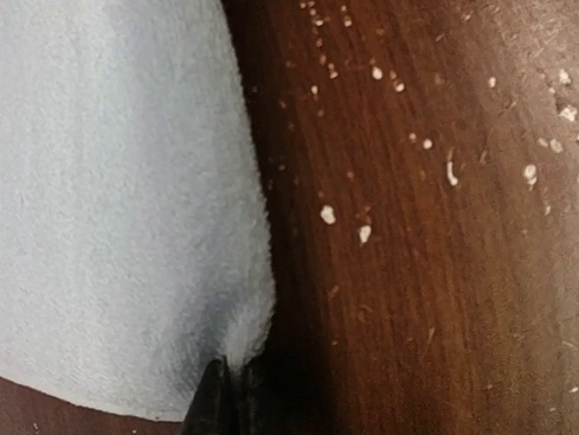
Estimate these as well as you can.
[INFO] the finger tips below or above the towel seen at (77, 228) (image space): below
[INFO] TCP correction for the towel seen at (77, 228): left by 5 cm, up by 2 cm
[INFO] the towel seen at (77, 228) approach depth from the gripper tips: 3 cm
